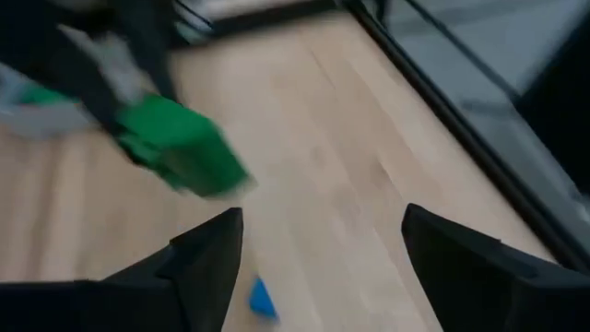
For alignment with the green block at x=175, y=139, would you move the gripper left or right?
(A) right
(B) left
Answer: B
